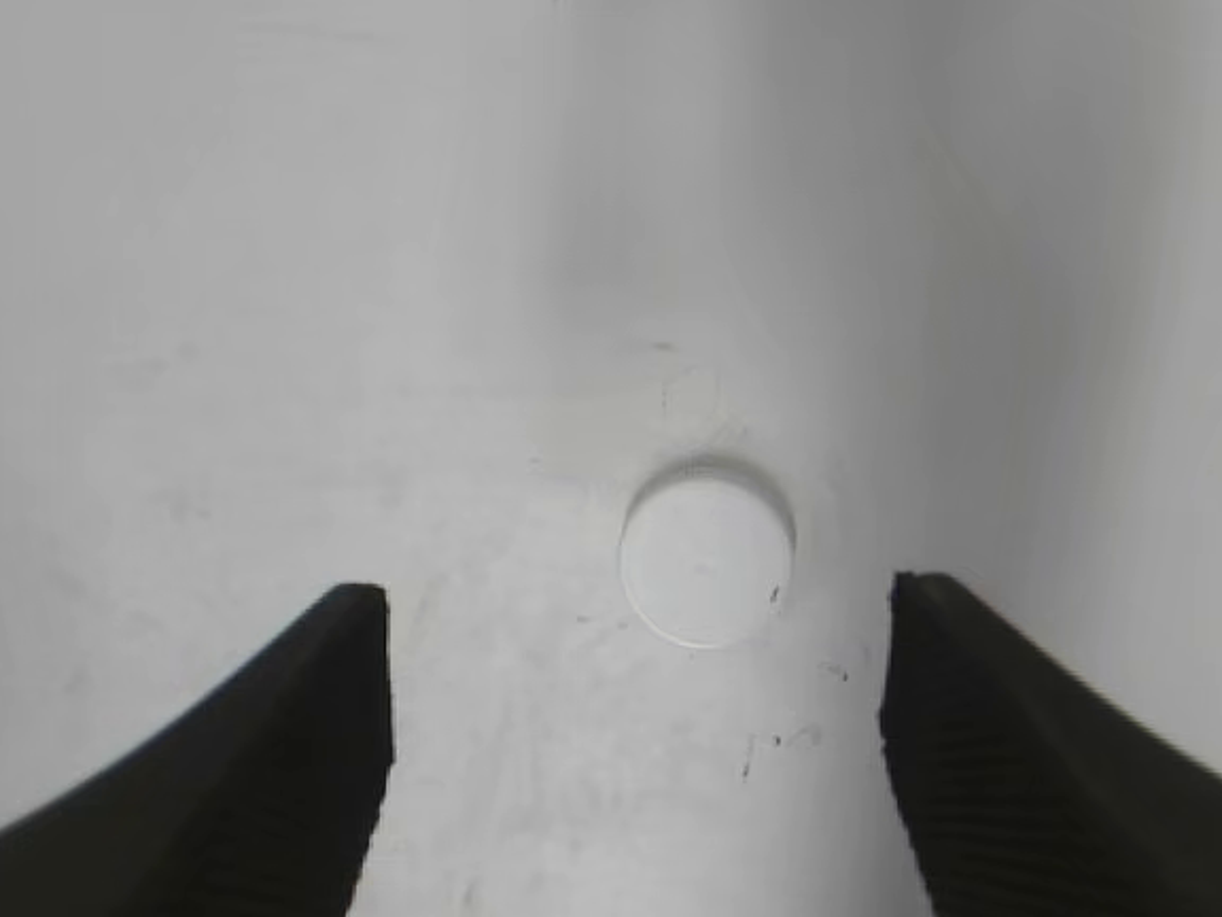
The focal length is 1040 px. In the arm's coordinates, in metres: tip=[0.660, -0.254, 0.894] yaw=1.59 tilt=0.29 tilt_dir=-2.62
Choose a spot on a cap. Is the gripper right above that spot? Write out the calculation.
Cap: pixel (707, 557)
Where the gripper would land: (699, 478)
Gap right in the image ≈ 0.002 m
Gap up in the image ≈ -0.018 m
Image right, in the arm's axes = (cos(yaw), sin(yaw)) = (cos(1.59), sin(1.59)) = (-0.019, 1.000)
Image up, in the arm's axes = (-sin(yaw), cos(yaw)) = (-1.000, -0.019)
Move = gap right × image right + gap up × image up = 0.002 × (-0.019, 1.000) + (-0.018) × (-1.000, -0.019) = (0.018, 0.002) m
Goal = tip + move = (0.660, -0.254) + (0.018, 0.002) = (0.678, -0.252) m
Length of the move = √(0.018² + 0.002²) = 0.018 m
Lined up (within 0.02 m)? 0.018 < 0.02, so yes
